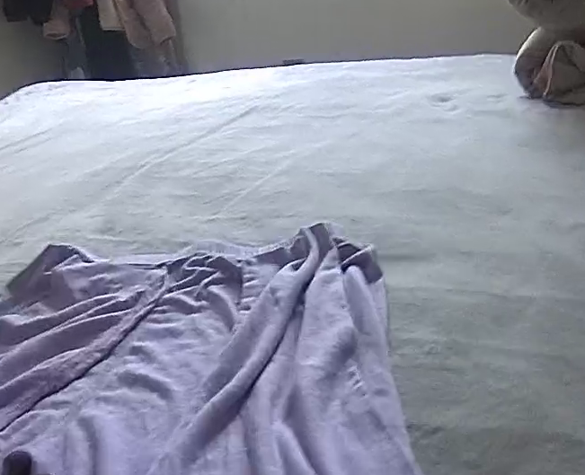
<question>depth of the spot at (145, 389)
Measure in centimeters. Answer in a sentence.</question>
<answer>From the viewpoint of this photo, the spot at (145, 389) is 32.3 centimeters away.</answer>
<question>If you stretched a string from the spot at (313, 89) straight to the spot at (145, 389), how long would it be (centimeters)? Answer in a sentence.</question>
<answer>The segment joining the spot at (313, 89) and the spot at (145, 389) has a length of 89.0 centimeters.</answer>
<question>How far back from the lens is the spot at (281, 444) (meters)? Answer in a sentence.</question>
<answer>From the viewpoint of this photo, the spot at (281, 444) is 0.263 meters away.</answer>
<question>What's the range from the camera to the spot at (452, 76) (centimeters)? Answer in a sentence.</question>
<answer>The depth of the spot at (452, 76) is 116.1 centimeters.</answer>
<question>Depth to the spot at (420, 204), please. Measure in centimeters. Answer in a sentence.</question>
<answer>The camera sees the spot at (420, 204) at a depth of 52.9 centimeters.</answer>
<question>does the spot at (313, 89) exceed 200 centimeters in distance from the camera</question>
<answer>No</answer>
